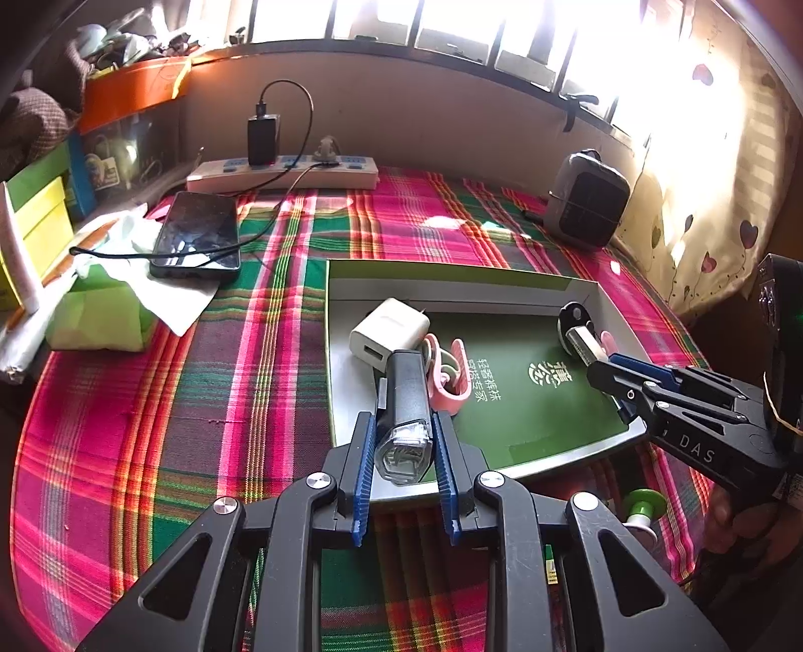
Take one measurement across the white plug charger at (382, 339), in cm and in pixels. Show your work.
Physical size ≈ 4.4 cm
Edges: (361, 359), (416, 309)
Apparent size = sqrt((416 - 361)^2 + (359 - 309)^2) = 74 px
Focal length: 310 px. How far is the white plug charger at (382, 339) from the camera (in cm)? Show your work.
Depth = focal length * physical size / apparent size = 310 * 4.4 / 74 = 18.4 cm
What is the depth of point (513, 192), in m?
0.486
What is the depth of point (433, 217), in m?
0.337
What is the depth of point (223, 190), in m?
0.306
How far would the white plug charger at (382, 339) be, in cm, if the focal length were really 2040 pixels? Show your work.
Depth = focal length * physical size / apparent size = 2040 * 4.4 / 74 = 121.3 cm
